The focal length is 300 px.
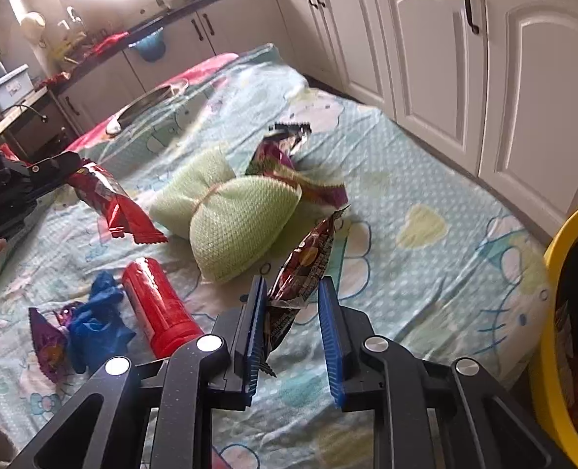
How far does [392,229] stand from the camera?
0.189 metres

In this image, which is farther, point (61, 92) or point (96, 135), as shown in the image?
point (61, 92)

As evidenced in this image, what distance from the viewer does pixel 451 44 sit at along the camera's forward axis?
1.784ft

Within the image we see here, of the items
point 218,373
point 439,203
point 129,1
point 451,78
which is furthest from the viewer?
point 129,1

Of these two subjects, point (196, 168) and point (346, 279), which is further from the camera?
point (196, 168)

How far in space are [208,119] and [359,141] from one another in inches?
8.78

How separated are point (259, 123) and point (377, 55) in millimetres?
797

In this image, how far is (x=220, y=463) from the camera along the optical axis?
12.1 cm

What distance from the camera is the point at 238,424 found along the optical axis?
136 millimetres

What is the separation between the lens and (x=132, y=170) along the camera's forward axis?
357 millimetres

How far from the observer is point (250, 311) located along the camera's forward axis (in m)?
0.094

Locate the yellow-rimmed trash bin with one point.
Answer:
[561,243]

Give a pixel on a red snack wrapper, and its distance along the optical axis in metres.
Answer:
[113, 204], 0.154 metres

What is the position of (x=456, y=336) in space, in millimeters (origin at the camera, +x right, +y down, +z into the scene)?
(85, 54, 132)

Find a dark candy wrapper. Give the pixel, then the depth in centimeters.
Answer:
[305, 268], 12.3 centimeters

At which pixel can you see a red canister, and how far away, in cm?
(157, 307), 16.9 cm

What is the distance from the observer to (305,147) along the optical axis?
269 mm

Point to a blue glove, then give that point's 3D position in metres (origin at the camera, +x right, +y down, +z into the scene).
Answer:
[98,322], at (-0.132, 0.064, 0.174)

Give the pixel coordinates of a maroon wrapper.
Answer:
(290,165)

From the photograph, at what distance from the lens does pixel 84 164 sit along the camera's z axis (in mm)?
179

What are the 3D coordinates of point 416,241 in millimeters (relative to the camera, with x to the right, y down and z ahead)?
(79, 5, 177)

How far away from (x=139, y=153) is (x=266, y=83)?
0.664 feet

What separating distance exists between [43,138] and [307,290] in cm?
173.5
